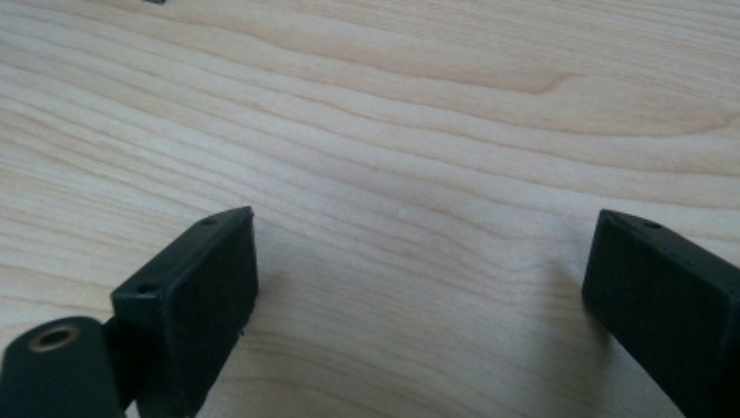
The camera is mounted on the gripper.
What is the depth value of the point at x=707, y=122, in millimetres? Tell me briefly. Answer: Estimated at 123mm.
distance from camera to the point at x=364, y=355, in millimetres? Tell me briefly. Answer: Roughly 94mm from the viewpoint.
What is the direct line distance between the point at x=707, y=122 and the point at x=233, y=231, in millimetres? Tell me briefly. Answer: Around 142mm.
